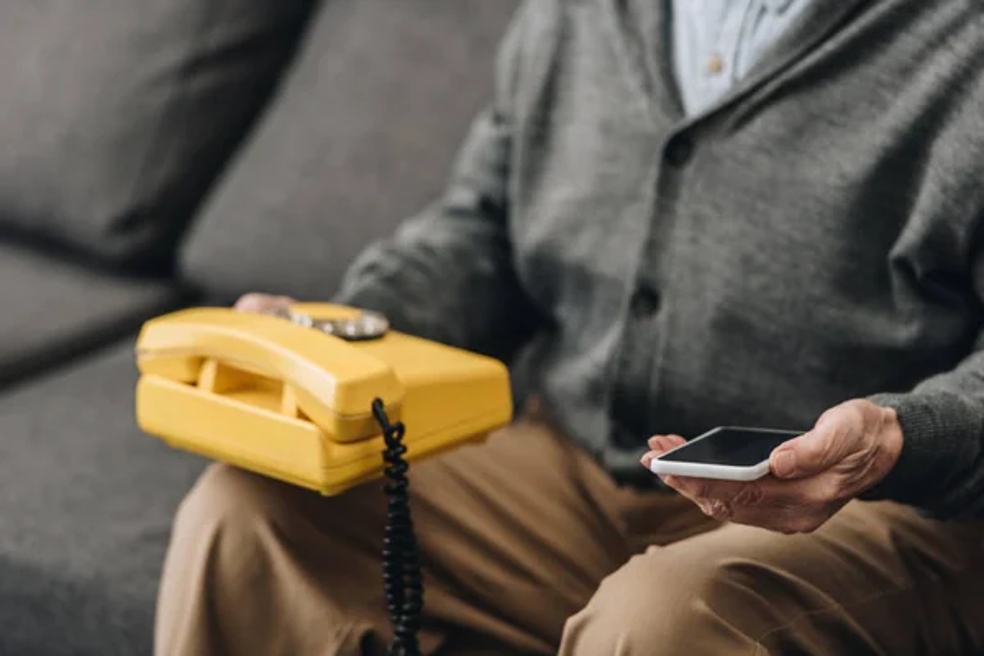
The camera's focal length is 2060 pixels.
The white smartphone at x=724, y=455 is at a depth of 138.6 centimeters.
